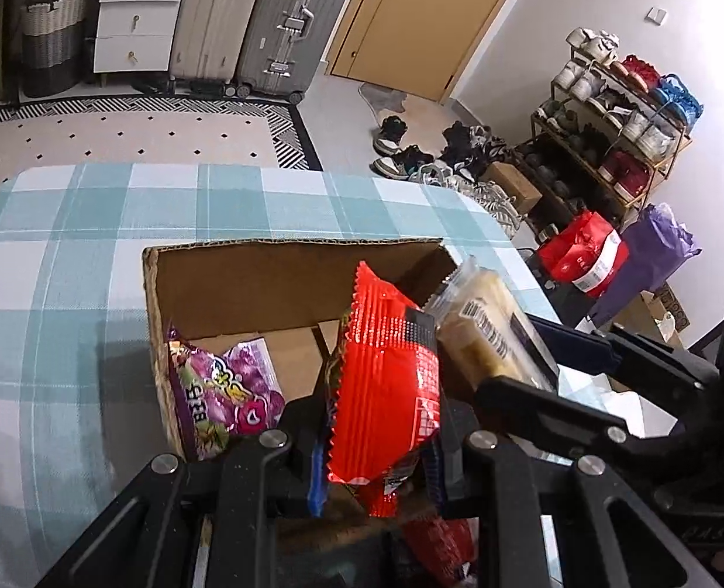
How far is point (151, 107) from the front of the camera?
1172mm

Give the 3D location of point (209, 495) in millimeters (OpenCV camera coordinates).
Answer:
(-34, 45, 65)

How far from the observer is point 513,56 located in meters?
2.14

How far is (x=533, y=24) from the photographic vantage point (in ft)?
6.26

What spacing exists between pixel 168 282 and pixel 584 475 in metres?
0.23

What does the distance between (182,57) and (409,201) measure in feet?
4.57

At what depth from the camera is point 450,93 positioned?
2594 millimetres

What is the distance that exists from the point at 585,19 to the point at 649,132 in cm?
117.5

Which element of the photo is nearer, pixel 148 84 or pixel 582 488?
pixel 582 488

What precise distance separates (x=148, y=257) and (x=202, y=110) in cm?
143.3

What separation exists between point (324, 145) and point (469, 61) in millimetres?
1881

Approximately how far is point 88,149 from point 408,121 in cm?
178.3

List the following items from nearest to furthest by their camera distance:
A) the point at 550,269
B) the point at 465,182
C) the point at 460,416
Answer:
1. the point at 460,416
2. the point at 550,269
3. the point at 465,182

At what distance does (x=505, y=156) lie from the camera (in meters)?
1.97

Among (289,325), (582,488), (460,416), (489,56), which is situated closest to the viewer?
(582,488)

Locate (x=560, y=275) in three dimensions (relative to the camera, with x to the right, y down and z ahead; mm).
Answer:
(667, -58, 1077)

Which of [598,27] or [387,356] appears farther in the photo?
[598,27]

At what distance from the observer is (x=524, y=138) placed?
84.45 inches

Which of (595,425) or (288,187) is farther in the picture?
(288,187)

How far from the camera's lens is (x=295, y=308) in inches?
11.50

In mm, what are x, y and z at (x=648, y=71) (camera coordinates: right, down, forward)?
(1467, -1149, 1125)

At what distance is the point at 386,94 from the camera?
7.255 ft

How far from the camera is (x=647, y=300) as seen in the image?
4.147 feet
